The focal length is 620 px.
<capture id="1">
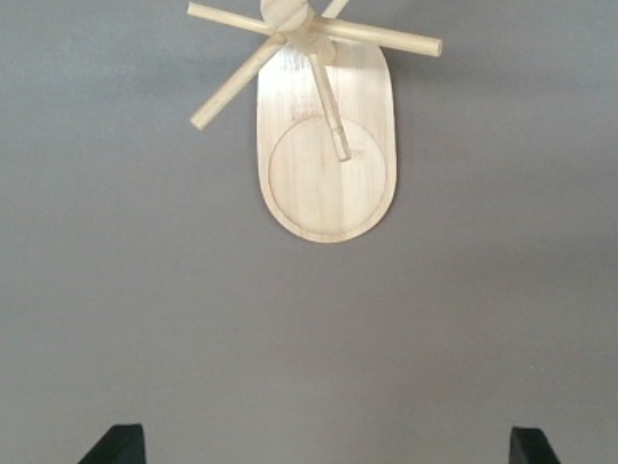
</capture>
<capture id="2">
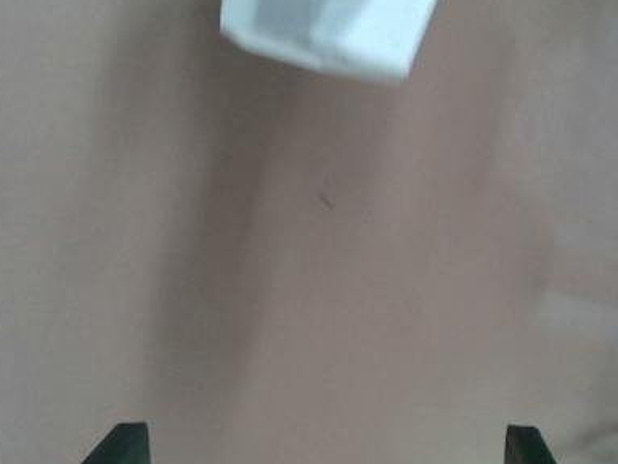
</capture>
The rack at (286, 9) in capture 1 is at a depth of 32.3 centimeters.
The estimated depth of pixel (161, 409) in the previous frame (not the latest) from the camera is 70.6 centimeters.
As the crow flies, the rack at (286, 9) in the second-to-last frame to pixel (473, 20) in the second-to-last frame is 33.4 centimeters.
